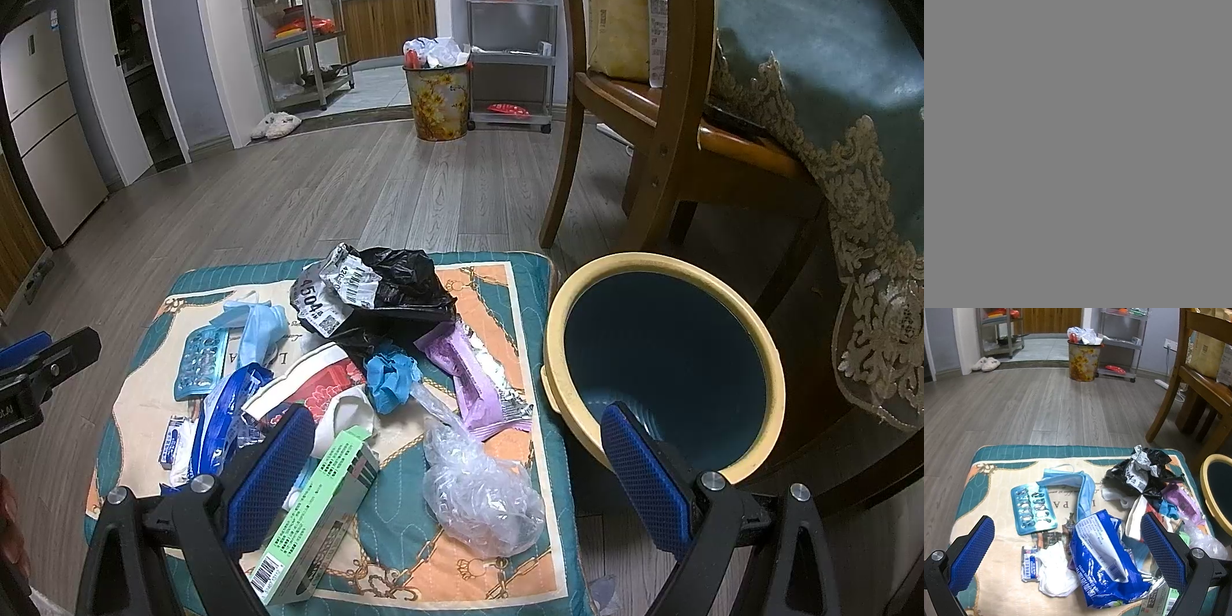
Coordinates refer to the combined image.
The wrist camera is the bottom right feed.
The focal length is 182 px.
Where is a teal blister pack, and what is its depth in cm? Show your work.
Position in the image: (1032, 509)
Edges: (1013, 512), (1051, 504)
Apparent size = sqrt((1051 - 1013)^2 + (512 - 504)^2) = 39 px
Real size ≈ 6.8 cm
Depth = focal length * real size / apparent size = 182 * 6.8 / 39 = 31.7 cm
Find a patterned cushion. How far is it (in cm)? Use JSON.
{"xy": [985, 495], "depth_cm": 31.8}
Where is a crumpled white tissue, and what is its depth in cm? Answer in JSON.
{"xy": [1056, 571], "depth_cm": 22.8}
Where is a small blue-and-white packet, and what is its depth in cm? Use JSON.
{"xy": [1029, 566], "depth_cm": 23.4}
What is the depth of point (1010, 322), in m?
1.373
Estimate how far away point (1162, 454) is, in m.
0.327
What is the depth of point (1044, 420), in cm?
87.9
